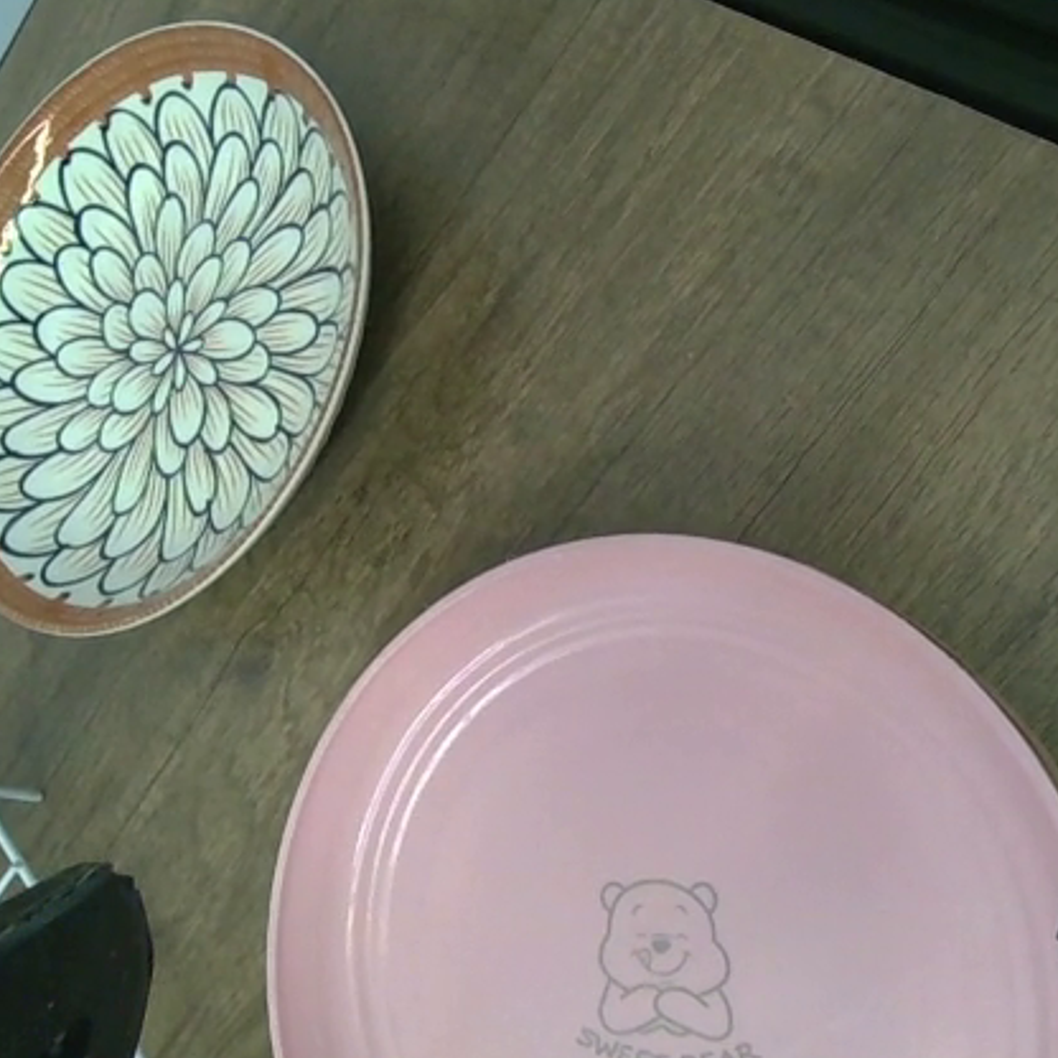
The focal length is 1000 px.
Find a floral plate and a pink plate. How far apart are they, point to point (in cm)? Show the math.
Floral plate: pixel (148, 326), depth ≈ 35.7 cm
Pink plate: pixel (670, 899), depth ≈ 23.8 cm
Difference across the image ≈ 24.5 cm
Depth difference = 35.7 - 23.8 = 11.9 cm
Total distance = sqrt(difference across the image^2 + depth difference^2) = sqrt(24.5^2 + 11.9^2) = 27.2 cm
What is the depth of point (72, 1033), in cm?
8.2
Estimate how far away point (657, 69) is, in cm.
29.3
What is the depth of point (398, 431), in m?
0.314
